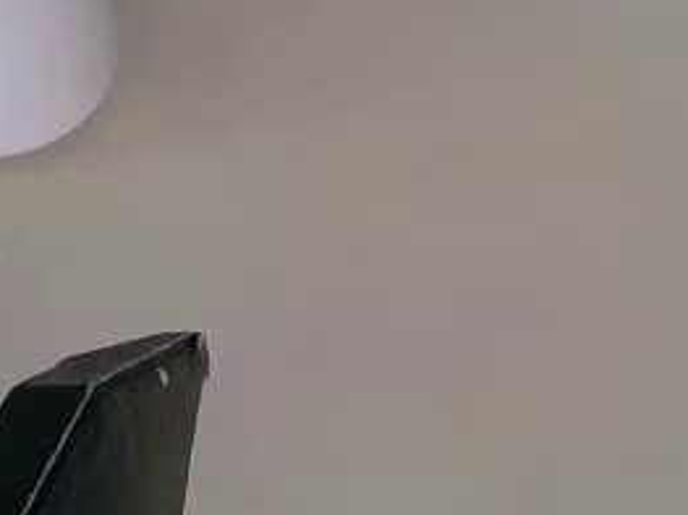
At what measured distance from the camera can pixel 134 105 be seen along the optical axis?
350 mm

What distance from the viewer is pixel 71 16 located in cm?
30.3

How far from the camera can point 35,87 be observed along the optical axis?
1.026ft

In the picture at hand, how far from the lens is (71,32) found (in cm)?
30.7

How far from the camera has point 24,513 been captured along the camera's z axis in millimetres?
67

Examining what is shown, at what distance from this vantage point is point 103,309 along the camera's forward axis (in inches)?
12.44

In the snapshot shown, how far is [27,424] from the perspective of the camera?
0.07 meters
